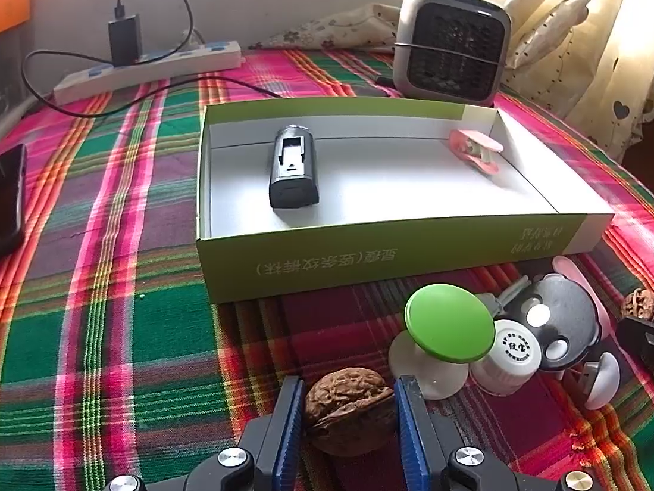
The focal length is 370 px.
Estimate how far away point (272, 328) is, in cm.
14.7
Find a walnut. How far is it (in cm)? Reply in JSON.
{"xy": [350, 419], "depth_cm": 10.4}
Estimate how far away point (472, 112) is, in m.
0.268
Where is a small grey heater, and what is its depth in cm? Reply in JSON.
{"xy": [453, 37], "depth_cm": 29.2}
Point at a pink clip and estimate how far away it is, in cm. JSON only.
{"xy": [472, 147], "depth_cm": 24.9}
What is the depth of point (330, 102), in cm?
23.3
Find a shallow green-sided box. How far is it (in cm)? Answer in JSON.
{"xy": [400, 206], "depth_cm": 20.9}
